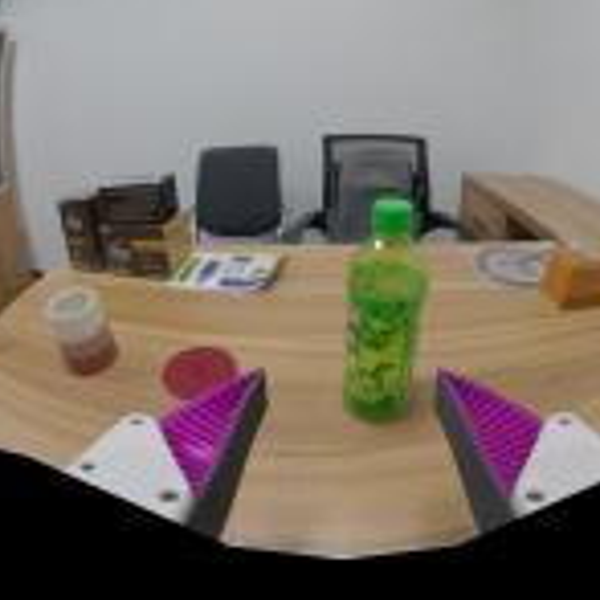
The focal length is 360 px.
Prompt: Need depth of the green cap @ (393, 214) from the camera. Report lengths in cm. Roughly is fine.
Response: Somewhere near 23 centimeters.

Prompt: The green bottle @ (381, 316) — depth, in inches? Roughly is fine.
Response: Roughly 10 inches from the viewpoint.

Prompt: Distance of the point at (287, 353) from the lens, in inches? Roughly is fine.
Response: It's 16 inches away.

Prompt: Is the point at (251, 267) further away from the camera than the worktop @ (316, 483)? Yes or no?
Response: yes

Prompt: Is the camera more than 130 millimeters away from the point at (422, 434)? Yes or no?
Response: yes

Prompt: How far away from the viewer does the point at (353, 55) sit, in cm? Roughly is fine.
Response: It's 135 centimeters away.

